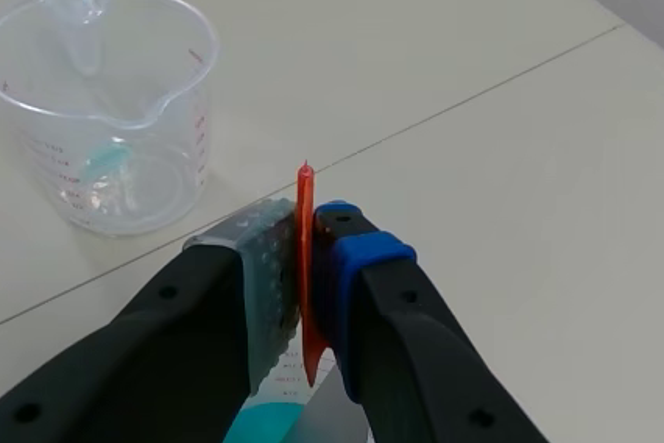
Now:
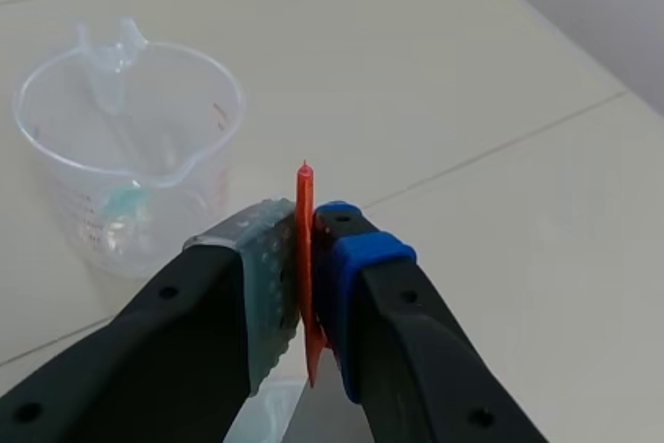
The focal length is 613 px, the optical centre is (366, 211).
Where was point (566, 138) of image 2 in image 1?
[561, 74]
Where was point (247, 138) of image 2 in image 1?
[230, 91]
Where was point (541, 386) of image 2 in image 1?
[546, 322]
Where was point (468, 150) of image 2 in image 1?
[460, 91]
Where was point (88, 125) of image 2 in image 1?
[60, 81]
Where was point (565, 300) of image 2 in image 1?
[566, 235]
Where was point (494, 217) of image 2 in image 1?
[490, 157]
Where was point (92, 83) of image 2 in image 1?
[60, 35]
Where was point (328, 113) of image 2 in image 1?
[312, 61]
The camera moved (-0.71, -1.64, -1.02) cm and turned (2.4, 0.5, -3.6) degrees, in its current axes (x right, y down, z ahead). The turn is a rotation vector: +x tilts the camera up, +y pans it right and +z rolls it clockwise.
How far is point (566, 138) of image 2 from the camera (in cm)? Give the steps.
Same point in image 1: (561, 74)
Lens distortion: small
With the camera's turn undone = (561, 74) rotated by (-2.4, -0.5, 3.6) degrees = (561, 113)
Parallax in y = 113 - 138 = -25 px
Pixels from centre = 113 - 211 = -98 px
Depth = (focal length * move down - pixels from centre * move ahead) / parallax = (613 * (-1.64) - (-98) * (-1.02)) / (-25) = (-1005.32 - 99.96) / (-25) = -1105.28 / (-25) = 44.2 cm
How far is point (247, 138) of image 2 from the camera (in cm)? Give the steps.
Same point in image 1: (230, 91)
Lens distortion: small
With the camera's turn undone = (230, 91) rotated by (-2.4, -0.5, 3.6) degrees = (232, 109)
Parallax in y = 109 - 138 = -29 px
Pixels from centre = 109 - 211 = -102 px
Depth = (focal length * move down - pixels from centre * move ahead) / parallax = (613 * (-1.64) - (-102) * (-1.02)) / (-29) = (-1005.32 - 104.04) / (-29) = -1109.36 / (-29) = 38.3 cm
